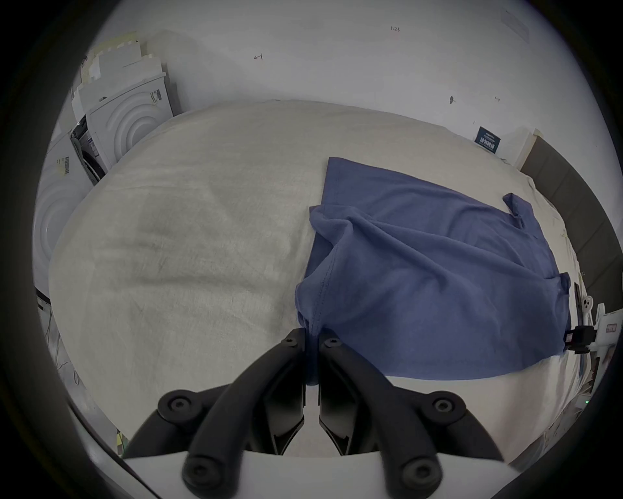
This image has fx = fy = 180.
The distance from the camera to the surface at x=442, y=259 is 17.9 centimeters.
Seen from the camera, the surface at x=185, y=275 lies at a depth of 17.1 centimeters.
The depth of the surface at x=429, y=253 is 18.2 centimeters.
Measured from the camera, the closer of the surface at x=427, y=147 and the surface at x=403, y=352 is the surface at x=403, y=352.
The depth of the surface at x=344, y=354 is 7.7 centimeters.
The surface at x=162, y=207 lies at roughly 23.1 centimeters from the camera.
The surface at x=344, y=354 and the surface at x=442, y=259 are 17.4 centimeters apart.
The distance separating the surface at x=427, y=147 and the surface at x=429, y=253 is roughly 41.0 centimeters.
